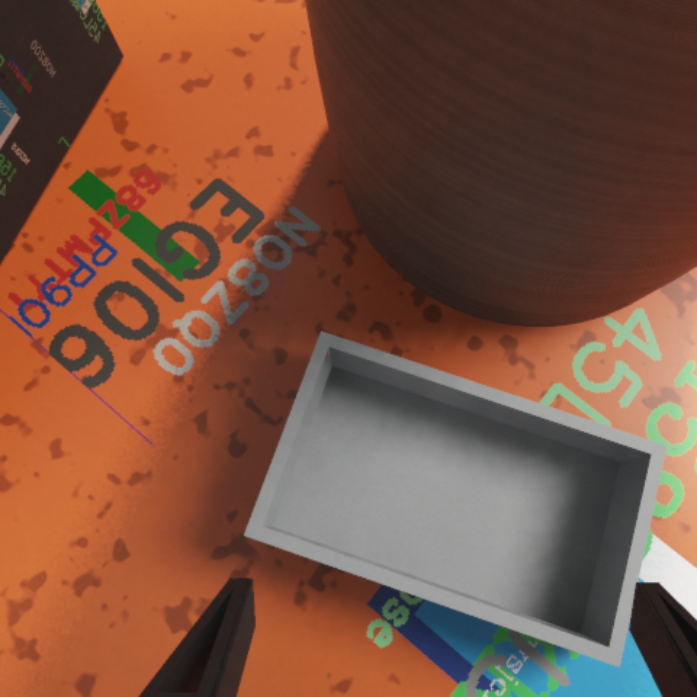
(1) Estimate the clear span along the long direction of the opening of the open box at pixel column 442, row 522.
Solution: around 8.6 cm
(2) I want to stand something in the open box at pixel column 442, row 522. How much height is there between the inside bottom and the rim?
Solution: around 2.0 cm
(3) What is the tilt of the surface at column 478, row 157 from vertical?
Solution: around 2°
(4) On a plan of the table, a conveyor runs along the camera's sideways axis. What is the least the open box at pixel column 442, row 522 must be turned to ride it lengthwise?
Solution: around 19°
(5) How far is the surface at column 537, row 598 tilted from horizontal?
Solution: around 0°
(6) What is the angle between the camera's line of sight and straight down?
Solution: around 15°
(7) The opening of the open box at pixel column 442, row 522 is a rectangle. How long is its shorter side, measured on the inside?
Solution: around 4.7 cm
